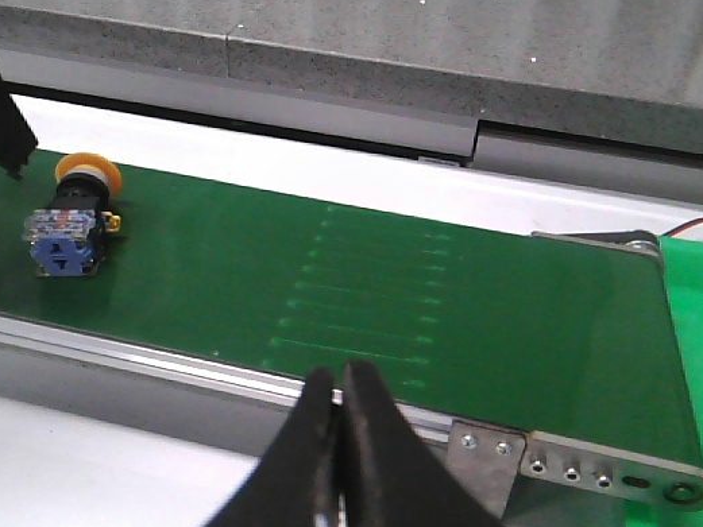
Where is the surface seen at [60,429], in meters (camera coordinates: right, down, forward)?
(-0.164, 0.093, 0.378)

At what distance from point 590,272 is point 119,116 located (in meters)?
0.472

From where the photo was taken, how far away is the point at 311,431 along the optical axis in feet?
0.292

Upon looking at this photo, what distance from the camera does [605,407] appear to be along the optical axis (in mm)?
322

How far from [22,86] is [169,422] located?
0.461 m

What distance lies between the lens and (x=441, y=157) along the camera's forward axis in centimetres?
62.7

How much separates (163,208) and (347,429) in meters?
0.353

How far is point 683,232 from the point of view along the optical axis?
54.9cm

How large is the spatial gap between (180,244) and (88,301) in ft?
0.208

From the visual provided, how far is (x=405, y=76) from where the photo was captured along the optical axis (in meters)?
0.560

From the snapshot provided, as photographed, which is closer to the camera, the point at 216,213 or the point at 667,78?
the point at 216,213

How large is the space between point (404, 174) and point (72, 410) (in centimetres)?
34.4

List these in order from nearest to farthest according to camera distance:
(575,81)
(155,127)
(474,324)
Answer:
(474,324) → (575,81) → (155,127)

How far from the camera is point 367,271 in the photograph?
388mm

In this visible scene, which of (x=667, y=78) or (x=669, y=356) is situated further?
(x=667, y=78)

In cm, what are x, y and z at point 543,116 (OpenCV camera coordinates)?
(16.0, -12.3, 55.8)

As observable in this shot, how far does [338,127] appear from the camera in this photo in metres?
0.625

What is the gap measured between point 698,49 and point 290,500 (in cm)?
68.0

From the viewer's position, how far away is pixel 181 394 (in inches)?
13.66

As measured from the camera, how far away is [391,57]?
22.32 inches

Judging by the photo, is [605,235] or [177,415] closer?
[177,415]

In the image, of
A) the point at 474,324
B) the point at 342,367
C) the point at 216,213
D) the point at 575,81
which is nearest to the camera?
the point at 342,367

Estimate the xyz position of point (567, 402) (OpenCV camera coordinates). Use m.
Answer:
(0.103, 0.066, 0.324)
